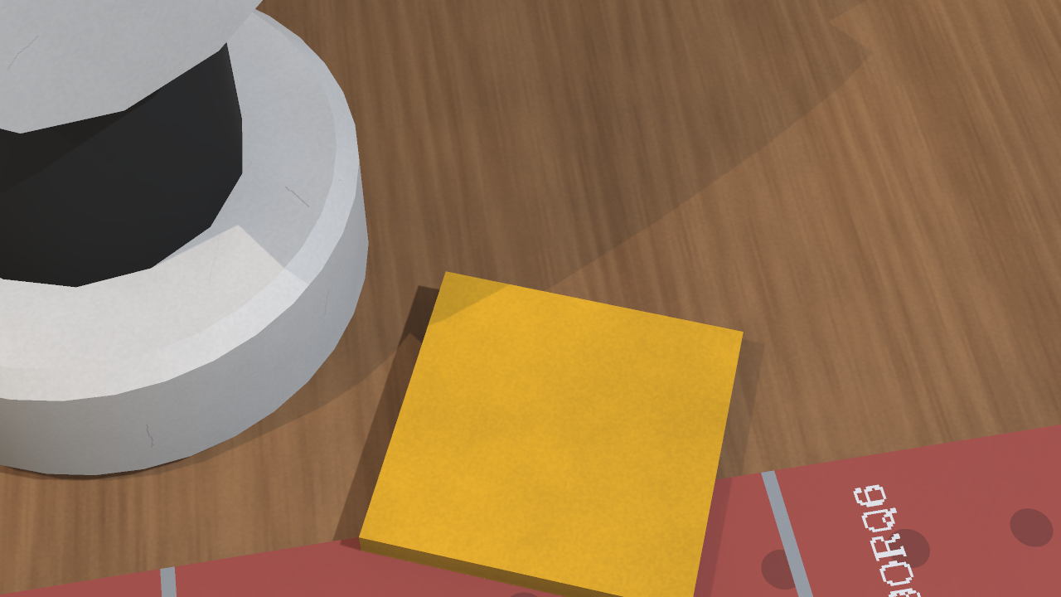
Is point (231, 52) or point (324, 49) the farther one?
point (324, 49)

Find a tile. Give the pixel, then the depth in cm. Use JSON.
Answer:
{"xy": [556, 444], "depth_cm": 29.6}

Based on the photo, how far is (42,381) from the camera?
0.895 feet

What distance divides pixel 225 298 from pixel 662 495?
0.087m

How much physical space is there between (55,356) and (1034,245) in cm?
20.0

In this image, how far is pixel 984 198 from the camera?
34.2 cm

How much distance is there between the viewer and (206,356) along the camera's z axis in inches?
10.95

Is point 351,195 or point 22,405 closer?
point 22,405

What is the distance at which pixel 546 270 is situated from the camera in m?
0.329

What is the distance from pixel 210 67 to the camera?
27.0 centimetres

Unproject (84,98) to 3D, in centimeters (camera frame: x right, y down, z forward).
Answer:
(-6.4, -2.9, 22.6)

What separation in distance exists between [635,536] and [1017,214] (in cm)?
11.8

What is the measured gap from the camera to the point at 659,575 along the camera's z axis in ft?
0.923

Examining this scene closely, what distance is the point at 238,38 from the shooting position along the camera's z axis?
0.317 metres

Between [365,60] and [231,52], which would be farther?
[365,60]

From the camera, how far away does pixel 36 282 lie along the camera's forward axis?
0.927ft

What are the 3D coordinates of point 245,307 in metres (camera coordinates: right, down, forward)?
(-0.051, 0.002, 0.281)

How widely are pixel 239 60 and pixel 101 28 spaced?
0.311 feet
